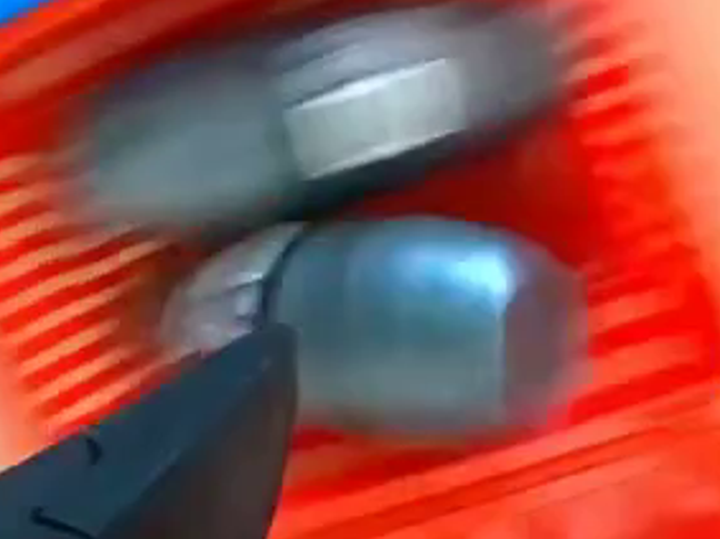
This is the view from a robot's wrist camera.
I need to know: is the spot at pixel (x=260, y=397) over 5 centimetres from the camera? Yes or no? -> Yes.
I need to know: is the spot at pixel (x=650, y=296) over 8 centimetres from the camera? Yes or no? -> Yes.
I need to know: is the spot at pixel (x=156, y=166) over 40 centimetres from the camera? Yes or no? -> No.
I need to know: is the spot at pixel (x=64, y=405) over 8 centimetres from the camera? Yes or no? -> Yes.
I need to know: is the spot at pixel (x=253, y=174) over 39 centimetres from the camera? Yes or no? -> No.
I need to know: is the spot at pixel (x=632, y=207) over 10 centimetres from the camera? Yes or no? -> Yes.
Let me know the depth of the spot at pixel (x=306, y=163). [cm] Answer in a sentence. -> From the viewpoint of this photo, the spot at pixel (x=306, y=163) is 17.5 centimetres away.
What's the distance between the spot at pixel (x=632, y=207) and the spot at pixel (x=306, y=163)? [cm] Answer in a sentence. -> Between the spot at pixel (x=632, y=207) and the spot at pixel (x=306, y=163), the distance is 7.7 centimetres.
